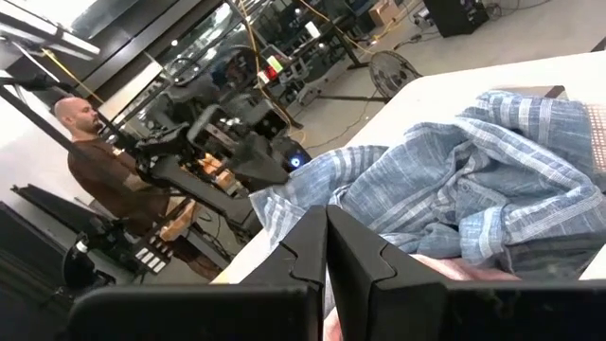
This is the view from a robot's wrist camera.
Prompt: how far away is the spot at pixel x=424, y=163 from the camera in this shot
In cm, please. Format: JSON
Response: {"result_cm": 36.0}

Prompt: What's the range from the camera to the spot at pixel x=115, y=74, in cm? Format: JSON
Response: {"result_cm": 434.0}

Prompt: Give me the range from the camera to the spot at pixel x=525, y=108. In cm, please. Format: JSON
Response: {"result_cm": 29.1}

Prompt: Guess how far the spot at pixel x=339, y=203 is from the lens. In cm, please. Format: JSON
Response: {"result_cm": 36.5}

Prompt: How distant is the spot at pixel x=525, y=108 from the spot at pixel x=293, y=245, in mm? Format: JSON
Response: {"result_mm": 315}

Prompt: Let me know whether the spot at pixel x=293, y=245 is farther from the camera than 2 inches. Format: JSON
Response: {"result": true}

